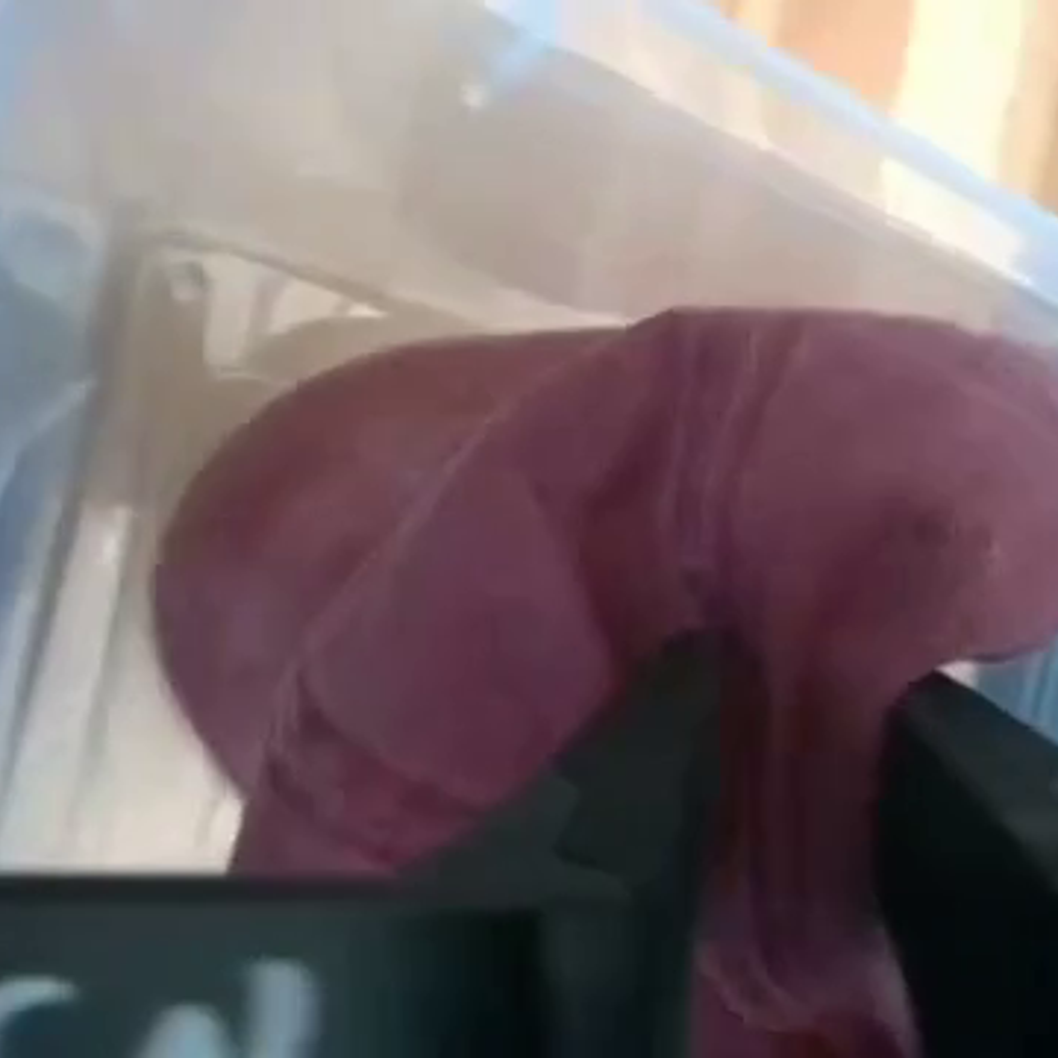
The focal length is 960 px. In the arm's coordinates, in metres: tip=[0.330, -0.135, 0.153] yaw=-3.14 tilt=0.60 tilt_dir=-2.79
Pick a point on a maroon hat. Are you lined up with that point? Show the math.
Maroon hat: pixel (612, 615)
Spot straight below the gripper: (374, 511)
Error right in the image ≈ -0.016 m (measured parallel to the ground, though from here the point appears right of the landing spot)
Error up in the image ≈ 0.008 m (measured parallel to the ground, though from here the point appears below the landing spot)
Image right, in the arm's axes = (cos(yaw), sin(yaw)) = (cos(-3.14), sin(-3.14)) = (-1.000, -0.002)
Image up, in the arm's axes = (-sin(yaw), cos(yaw)) = (0.002, -1.000)
Move = error right * image right + error up * image up = -0.016 * (-1.000, -0.002) + 0.008 * (0.002, -1.000) = (0.016, -0.008) m
Goal = tip + move = (0.330, -0.135) + (0.016, -0.008) = (0.346, -0.143) m
Distance to move = sqrt(0.016^2 + (-0.008)^2) = 0.018 m
Lined up (within 0.02 m)? 0.018 < 0.02, so yes
